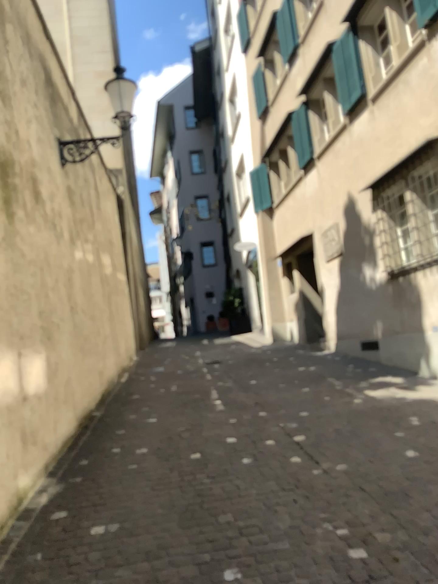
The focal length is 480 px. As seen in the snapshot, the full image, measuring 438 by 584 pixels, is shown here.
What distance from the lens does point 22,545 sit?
9.77 feet

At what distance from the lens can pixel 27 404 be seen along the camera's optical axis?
12.6 feet

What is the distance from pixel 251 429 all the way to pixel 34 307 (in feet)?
8.10

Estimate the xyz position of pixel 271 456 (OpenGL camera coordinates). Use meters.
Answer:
(0.45, -1.45, -4.19)

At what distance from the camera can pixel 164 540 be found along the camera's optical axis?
2.92 metres

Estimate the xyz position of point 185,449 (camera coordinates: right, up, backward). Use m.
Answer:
(-0.33, -1.50, -4.52)

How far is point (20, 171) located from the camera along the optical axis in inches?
179

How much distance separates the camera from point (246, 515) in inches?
124

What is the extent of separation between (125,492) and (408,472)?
214cm

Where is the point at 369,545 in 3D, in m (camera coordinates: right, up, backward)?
(0.84, -1.43, -2.69)

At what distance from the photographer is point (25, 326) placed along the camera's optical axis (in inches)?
163

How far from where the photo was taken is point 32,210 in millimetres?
4699

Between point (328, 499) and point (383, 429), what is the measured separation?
156 centimetres

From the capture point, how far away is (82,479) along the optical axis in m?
3.97

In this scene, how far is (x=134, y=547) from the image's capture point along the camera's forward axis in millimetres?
2867
